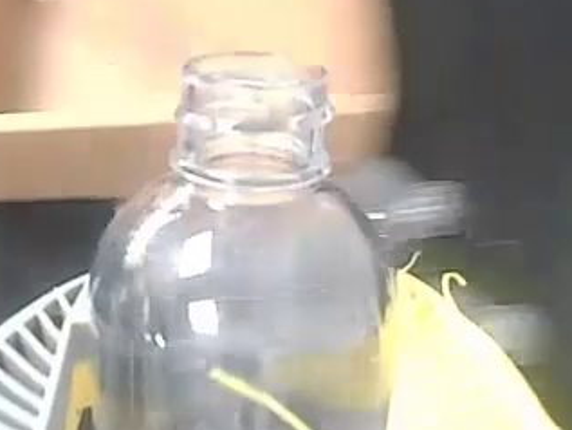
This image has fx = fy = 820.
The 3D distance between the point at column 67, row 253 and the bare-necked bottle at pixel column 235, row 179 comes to 8.6 in.
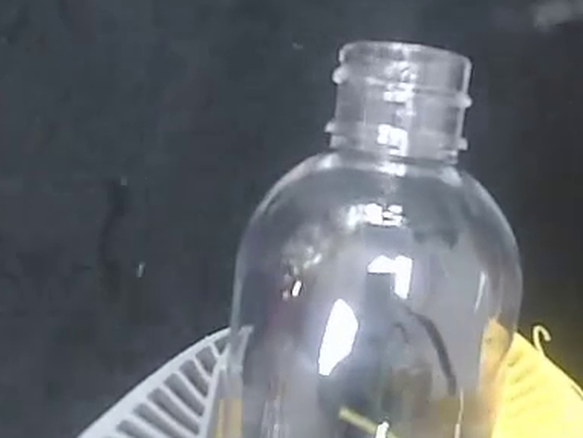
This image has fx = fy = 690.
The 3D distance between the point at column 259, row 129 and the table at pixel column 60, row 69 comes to 1.5 in.
